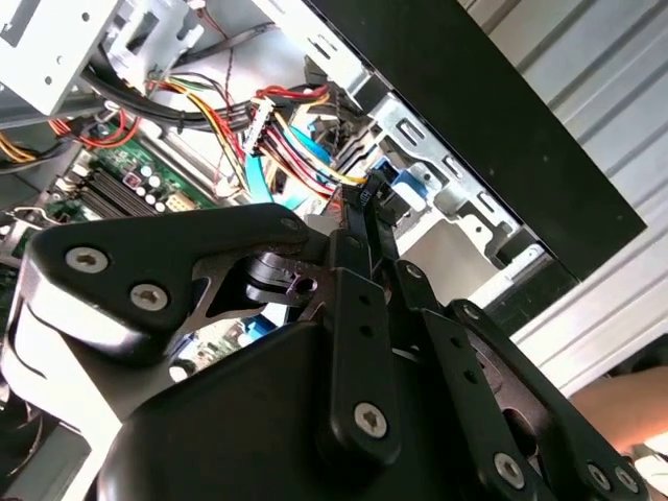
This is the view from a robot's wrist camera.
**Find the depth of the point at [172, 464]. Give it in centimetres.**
5.2

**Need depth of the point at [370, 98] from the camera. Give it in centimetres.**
16.2

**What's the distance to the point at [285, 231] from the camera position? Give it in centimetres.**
11.1

